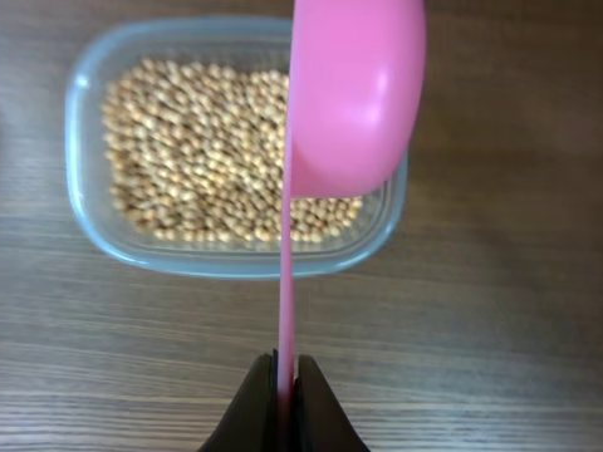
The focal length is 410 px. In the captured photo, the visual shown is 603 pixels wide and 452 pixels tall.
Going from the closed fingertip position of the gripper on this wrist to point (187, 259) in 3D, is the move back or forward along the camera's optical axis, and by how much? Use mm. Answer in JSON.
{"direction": "forward", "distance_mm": 101}

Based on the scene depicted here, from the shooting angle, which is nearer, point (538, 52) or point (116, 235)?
point (116, 235)

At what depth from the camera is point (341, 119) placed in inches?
4.21

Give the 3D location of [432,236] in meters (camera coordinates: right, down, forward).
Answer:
(0.087, 0.007, 0.273)

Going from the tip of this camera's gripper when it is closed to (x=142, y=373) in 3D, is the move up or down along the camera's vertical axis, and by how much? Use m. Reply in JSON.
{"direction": "down", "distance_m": 0.065}

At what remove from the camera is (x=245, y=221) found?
0.22m

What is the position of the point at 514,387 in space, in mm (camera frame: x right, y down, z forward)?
(147, 111, 285)

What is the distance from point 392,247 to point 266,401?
214 mm

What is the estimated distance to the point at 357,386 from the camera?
0.28m

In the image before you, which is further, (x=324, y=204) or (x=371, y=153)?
(x=324, y=204)

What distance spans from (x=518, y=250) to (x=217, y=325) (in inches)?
8.16

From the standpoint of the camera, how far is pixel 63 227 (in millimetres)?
258

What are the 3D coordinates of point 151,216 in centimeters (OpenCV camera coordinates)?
(-7.7, -0.5, 20.6)

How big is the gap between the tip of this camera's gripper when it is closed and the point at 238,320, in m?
0.18

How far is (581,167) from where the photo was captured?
0.905 feet

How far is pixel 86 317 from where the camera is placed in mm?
264

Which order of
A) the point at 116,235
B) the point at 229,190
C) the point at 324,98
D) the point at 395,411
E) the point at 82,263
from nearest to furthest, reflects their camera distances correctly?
the point at 324,98
the point at 116,235
the point at 229,190
the point at 82,263
the point at 395,411

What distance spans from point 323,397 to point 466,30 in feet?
0.88

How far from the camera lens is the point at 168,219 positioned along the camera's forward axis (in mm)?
210

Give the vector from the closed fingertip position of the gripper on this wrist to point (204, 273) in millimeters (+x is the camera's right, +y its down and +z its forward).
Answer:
(-43, -12, 100)

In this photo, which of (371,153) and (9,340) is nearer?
(371,153)

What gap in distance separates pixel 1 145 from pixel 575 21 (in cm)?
37.9

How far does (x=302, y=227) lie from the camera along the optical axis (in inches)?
8.83

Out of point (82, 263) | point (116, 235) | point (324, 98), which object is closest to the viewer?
point (324, 98)

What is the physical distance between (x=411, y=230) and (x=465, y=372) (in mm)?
106

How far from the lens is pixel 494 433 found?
0.941 ft
